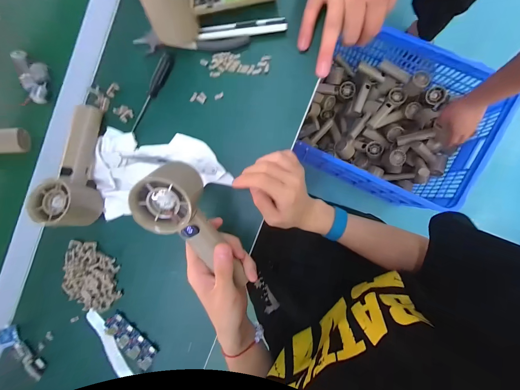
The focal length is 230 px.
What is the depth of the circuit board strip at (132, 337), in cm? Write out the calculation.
Edges: (108, 318), (152, 364)
Actual size ≈ 9.1 cm
Size in pixels = √((152 − 108)² + (364 − 318)²) = 64 px
Distance = focal length × actual size ÷ size in pixels = 230 × 9.1 ÷ 64 = 32.7 cm
